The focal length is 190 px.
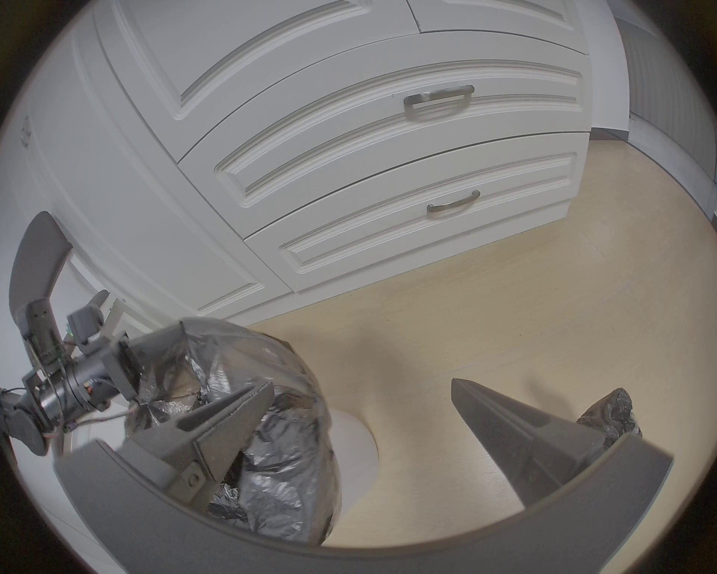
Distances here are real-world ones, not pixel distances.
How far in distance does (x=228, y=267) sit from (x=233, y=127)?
0.287 metres

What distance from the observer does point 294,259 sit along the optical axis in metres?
0.395

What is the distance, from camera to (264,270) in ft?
1.326

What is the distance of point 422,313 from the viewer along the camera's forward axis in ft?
1.329

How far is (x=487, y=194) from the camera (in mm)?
313

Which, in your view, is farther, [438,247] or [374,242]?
[438,247]

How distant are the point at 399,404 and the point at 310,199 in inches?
15.46

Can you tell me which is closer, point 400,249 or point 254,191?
point 254,191

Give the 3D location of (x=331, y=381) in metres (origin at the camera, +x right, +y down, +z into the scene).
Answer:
(-0.057, 0.203, 0.393)

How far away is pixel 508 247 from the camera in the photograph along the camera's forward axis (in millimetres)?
402

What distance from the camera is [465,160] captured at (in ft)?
0.860

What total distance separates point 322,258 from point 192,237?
277 mm

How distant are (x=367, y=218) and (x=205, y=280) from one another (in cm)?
40.9

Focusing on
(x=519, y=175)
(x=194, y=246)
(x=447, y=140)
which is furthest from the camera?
(x=194, y=246)

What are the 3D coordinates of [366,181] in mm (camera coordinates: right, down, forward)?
(14, -169, 285)

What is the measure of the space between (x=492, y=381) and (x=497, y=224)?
1.122 feet

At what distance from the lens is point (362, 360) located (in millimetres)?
398

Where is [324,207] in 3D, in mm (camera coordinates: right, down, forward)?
(-58, -136, 312)

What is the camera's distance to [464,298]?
1.265 feet

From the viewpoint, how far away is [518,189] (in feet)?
0.998

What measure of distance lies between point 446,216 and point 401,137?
179mm

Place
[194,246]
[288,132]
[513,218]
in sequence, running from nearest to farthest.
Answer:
1. [288,132]
2. [194,246]
3. [513,218]
